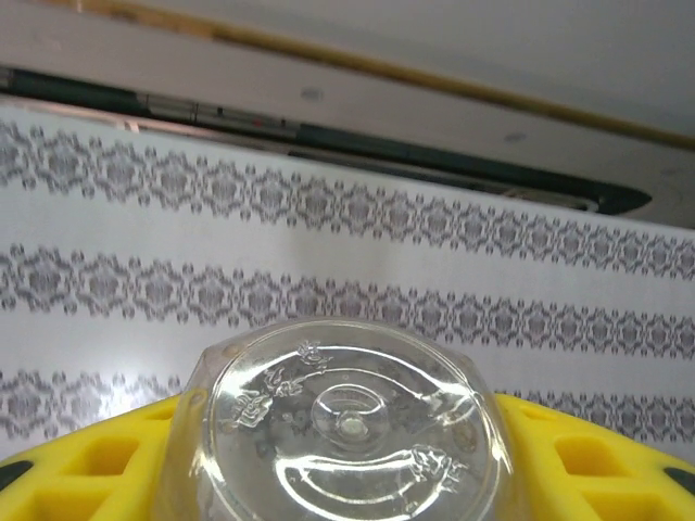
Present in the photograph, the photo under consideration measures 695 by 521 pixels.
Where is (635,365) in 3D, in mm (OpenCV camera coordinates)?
(480, 164, 686)

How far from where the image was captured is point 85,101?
2726 millimetres

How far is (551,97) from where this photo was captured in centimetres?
243.6

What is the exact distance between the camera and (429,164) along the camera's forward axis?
320.5 centimetres

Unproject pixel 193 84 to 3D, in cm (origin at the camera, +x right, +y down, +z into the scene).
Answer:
(-87.5, -107.6, 253.7)

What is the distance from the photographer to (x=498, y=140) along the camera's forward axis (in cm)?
295.3

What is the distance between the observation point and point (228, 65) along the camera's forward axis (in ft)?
7.672

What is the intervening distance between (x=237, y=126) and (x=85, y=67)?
982 millimetres

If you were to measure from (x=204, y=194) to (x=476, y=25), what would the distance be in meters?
1.933

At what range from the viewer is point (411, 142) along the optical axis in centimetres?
307.9

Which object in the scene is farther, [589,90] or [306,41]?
[589,90]

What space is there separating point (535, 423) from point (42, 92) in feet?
11.191

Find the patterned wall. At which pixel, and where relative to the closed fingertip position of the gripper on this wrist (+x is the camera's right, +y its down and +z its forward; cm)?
[326,228], offset (-1.9, -8.2, 47.8)

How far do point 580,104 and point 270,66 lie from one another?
180.4cm

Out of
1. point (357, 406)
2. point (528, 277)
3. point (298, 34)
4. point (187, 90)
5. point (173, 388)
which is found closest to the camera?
point (357, 406)

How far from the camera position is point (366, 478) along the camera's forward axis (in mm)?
77

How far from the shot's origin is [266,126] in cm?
311.9

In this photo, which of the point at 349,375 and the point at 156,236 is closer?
the point at 349,375

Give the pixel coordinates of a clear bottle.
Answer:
(348, 418)
